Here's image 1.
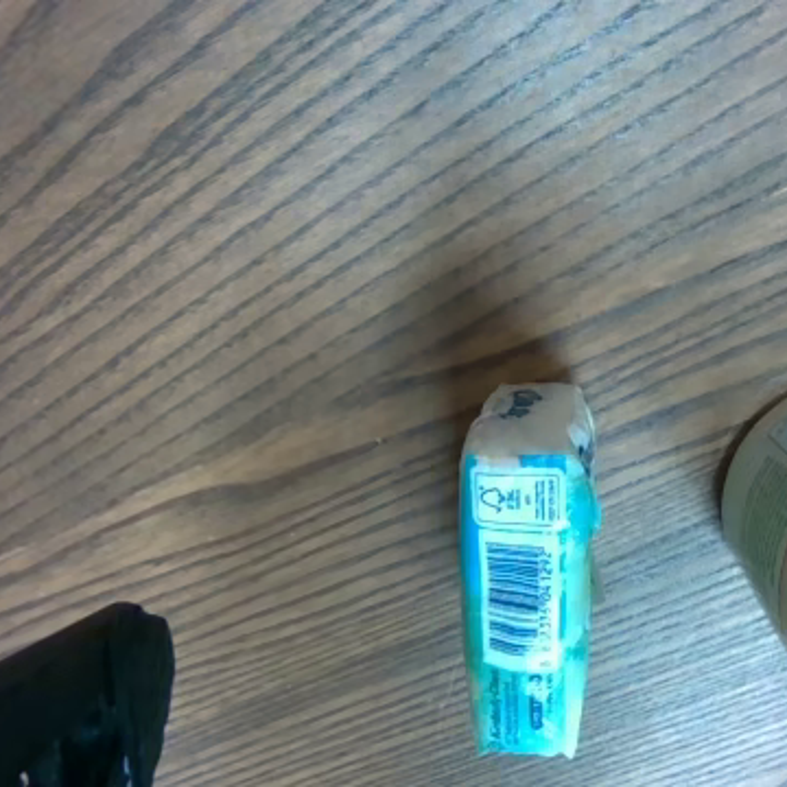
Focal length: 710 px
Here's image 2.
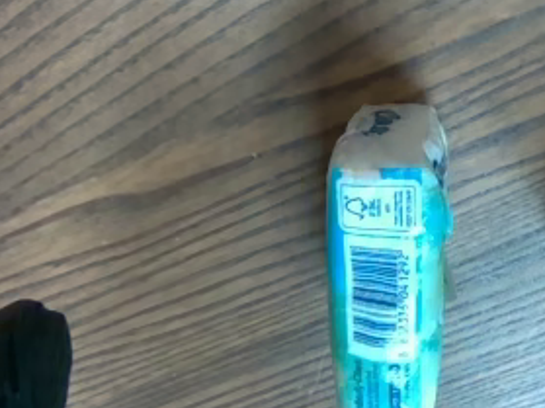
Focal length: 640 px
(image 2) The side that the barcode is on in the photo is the right.
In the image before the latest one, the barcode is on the right.
